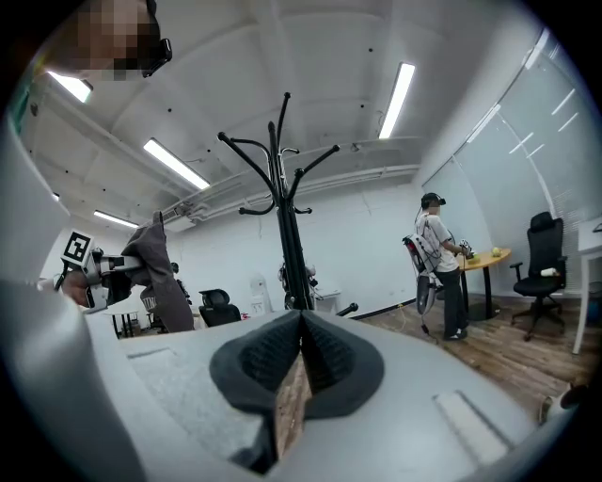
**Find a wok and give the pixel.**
Not visible.

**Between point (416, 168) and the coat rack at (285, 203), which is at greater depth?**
point (416, 168)

